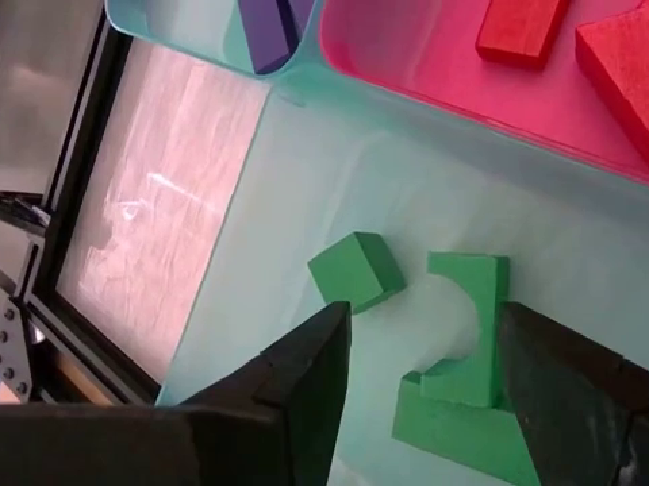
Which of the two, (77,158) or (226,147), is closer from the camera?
(226,147)

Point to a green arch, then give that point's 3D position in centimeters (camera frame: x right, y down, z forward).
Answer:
(487, 331), at (6.7, 3.6, 17.2)

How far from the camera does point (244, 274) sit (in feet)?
0.882

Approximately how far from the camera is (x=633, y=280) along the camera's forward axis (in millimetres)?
164

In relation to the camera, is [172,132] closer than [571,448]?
No

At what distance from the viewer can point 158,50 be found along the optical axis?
311 mm

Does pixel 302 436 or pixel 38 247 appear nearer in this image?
pixel 302 436

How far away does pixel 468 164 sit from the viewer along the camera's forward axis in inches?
7.87

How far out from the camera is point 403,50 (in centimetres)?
21.3

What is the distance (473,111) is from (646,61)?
0.071 m

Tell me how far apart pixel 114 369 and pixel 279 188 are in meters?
0.165

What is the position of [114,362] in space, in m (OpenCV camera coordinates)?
(-0.139, 0.080, 0.306)

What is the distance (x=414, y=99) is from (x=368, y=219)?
0.087m

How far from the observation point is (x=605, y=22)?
5.79 inches

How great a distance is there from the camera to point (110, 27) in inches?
12.41

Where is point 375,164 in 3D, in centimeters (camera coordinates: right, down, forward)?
(2.7, -4.1, 22.5)

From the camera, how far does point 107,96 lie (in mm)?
331

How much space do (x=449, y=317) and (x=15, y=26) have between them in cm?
298.0

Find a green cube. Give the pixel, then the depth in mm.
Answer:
(356, 270), 200 mm
